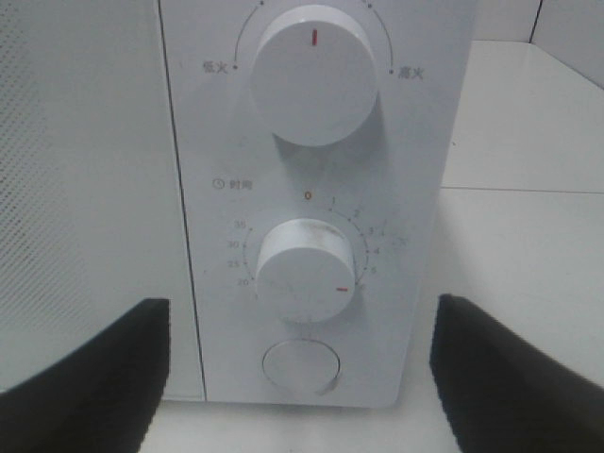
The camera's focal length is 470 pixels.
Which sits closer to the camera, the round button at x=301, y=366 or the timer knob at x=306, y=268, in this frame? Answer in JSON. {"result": "timer knob"}
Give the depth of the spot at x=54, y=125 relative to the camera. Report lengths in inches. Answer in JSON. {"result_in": 7}
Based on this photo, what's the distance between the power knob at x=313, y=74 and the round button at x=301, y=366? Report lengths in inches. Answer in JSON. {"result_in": 6}
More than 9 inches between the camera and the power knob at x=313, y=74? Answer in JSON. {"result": false}
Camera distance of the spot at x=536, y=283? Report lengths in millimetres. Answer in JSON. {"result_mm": 358}
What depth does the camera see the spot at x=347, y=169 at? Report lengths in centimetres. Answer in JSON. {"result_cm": 17}
